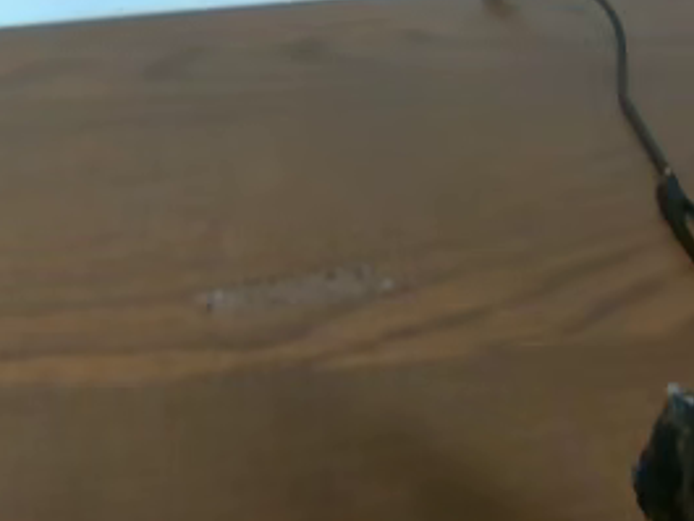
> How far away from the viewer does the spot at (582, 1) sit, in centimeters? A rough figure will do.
60
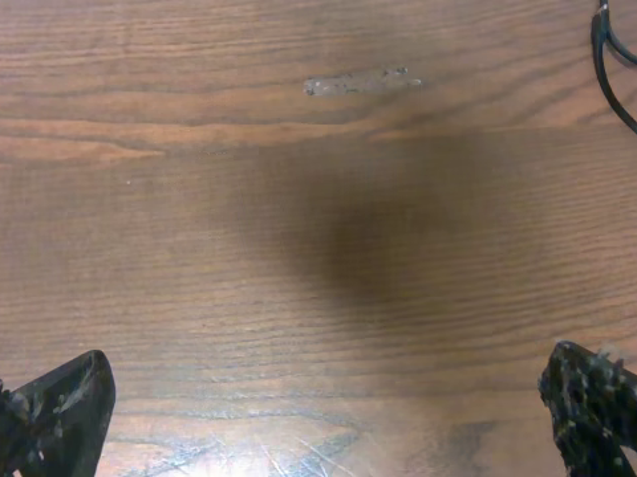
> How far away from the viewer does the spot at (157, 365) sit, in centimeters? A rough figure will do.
25
